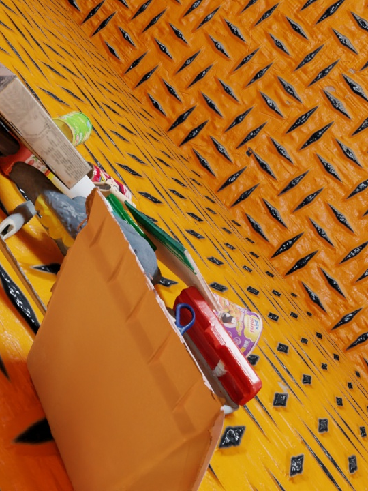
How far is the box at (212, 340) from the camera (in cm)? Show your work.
Edges: (176, 296), (247, 402)
Real size ≈ 20.1 cm
Size in the image = √((247 − 176)² + (402 − 296)²) = 128 px
Focal length ≈ 630 px
Distance = focal length × real size ÷ size in the image = 630 × 20.1 ÷ 128 = 98.9 cm
